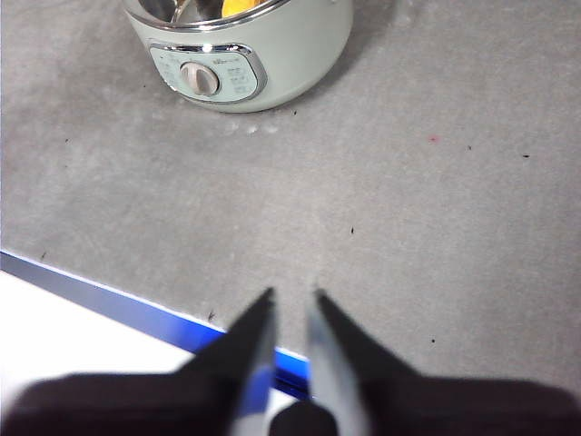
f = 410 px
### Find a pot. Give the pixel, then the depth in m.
(290, 54), 0.41m

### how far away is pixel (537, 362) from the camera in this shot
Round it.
The depth is 0.33m.

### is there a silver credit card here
no

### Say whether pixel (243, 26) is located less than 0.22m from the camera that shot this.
no

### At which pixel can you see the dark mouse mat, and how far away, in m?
I don't see any dark mouse mat in this image.

